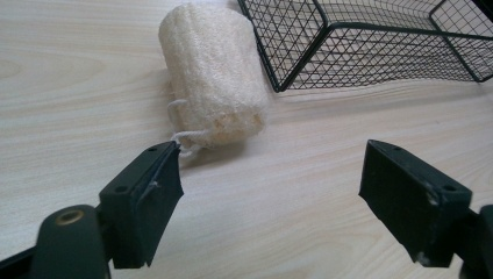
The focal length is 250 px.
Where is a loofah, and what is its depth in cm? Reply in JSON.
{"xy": [215, 74], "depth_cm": 14.1}
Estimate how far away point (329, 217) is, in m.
0.193
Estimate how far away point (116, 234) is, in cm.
6.6
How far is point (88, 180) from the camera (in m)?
0.150
